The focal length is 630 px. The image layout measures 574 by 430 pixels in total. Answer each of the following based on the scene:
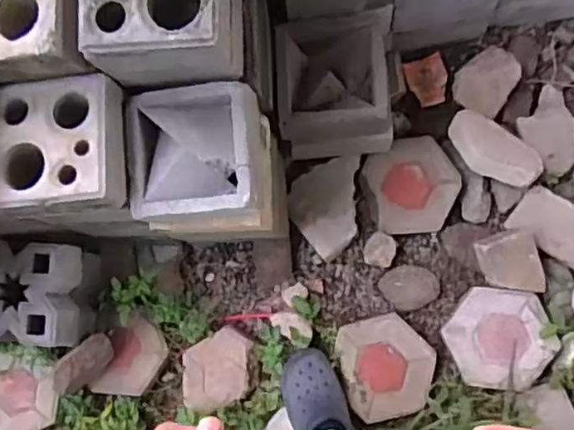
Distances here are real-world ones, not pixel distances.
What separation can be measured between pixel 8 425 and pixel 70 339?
31.3 cm

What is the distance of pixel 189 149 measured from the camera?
983 mm

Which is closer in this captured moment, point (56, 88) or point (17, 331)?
point (56, 88)

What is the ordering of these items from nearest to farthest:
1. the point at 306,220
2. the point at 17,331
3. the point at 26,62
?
the point at 26,62 < the point at 17,331 < the point at 306,220

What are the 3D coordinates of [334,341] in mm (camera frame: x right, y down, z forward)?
(95, 259, 1290)

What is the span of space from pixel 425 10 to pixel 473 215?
0.421 metres

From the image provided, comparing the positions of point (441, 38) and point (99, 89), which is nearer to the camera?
point (99, 89)

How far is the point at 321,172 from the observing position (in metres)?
1.304

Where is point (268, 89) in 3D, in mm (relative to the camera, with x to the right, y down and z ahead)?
(-33, -221, 1119)

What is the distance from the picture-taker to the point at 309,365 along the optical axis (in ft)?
4.138

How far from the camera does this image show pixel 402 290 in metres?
1.308

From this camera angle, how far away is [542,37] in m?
1.391

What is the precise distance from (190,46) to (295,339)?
2.206 feet

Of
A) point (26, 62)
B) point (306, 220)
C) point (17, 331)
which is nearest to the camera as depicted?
point (26, 62)

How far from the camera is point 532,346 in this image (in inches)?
49.31

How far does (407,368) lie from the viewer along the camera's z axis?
1257 millimetres

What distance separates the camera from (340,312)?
133.5 cm

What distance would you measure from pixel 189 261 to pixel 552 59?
885 mm

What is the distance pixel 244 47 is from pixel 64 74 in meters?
0.282

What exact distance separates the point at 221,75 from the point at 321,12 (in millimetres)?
326

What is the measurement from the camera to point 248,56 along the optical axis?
3.374 ft

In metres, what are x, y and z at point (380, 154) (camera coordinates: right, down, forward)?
(0.190, -0.123, 1.322)

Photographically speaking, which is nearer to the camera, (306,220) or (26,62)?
(26,62)
